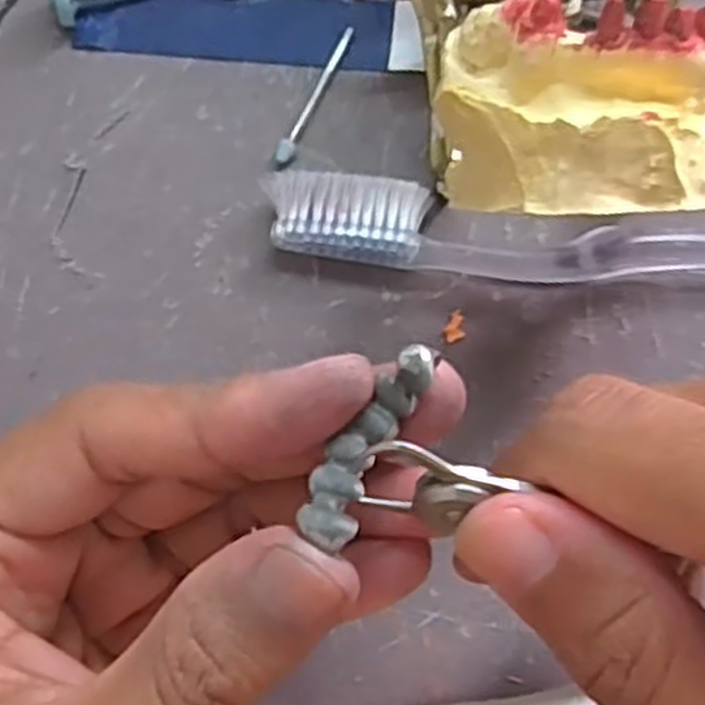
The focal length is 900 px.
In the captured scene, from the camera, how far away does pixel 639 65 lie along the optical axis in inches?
6.03

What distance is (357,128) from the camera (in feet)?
0.779

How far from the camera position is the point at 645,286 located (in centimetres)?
22.2

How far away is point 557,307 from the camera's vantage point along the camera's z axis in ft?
0.726

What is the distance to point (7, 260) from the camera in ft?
0.747

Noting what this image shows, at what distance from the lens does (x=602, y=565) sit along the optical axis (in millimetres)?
115

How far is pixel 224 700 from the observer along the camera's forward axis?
12.4 centimetres

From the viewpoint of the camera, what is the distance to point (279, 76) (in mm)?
242

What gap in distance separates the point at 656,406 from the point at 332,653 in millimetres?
111

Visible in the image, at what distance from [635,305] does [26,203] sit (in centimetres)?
15.5

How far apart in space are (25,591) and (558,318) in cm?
13.6

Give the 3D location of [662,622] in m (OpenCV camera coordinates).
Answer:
(0.039, 0.035, 0.112)

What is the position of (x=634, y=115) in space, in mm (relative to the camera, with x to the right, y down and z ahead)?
(45, -38, 149)

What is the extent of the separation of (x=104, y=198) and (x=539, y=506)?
0.511 ft

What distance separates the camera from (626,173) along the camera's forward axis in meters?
0.153

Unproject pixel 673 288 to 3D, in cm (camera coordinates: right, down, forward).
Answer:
(7.8, -1.5, 22.1)

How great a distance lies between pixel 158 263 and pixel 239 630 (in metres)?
0.123
